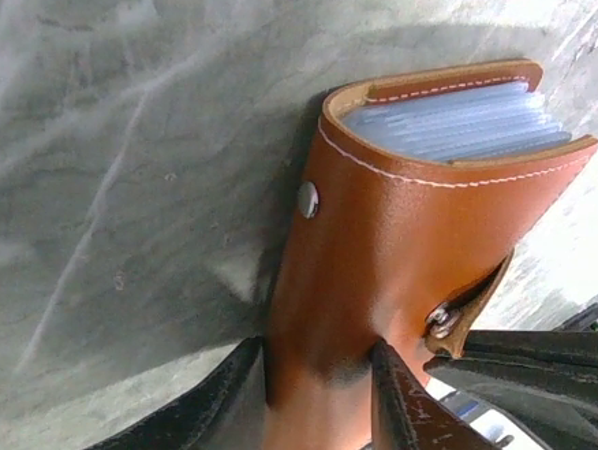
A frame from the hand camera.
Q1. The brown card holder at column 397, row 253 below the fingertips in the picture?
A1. No.

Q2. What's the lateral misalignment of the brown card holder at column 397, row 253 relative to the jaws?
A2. Right: 1.6 centimeters.

